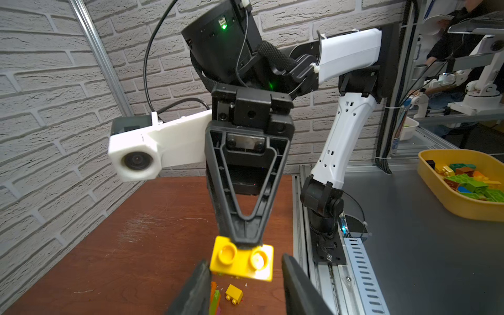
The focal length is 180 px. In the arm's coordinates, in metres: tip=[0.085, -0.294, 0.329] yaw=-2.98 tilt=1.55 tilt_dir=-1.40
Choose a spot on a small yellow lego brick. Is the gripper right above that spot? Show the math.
Small yellow lego brick: at (233, 261)
Spot straight below the gripper: (248, 262)
Gap right in the picture ≈ -0.007 m
Gap up in the picture ≈ -0.004 m
Picture right, in the arm's axes = (cos(yaw), sin(yaw)) = (cos(-2.98), sin(-2.98)) = (-0.987, -0.161)
Picture up, in the arm's axes = (-sin(yaw), cos(yaw)) = (0.161, -0.987)
Move = gap right · picture right + gap up · picture up = -0.007 · (-0.987, -0.161) + (-0.004) · (0.161, -0.987) = (0.006, 0.005) m
New position = tip + move = (0.085, -0.294) + (0.006, 0.005) = (0.091, -0.289) m
Length of the move = √(0.006² + 0.005²) = 0.008 m
Lined up (within 0.02 m)? 0.008 < 0.02, so yes
